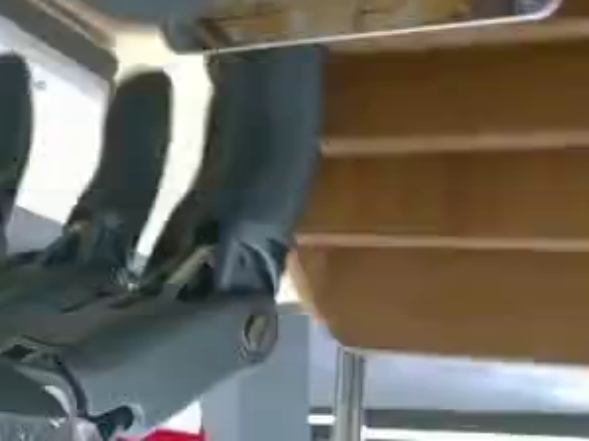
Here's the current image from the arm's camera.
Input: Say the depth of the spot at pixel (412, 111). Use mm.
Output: Roughly 156 mm.
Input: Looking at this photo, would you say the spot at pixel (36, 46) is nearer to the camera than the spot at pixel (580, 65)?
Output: No.
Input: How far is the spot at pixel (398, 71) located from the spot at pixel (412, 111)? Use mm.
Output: Roughly 9 mm.
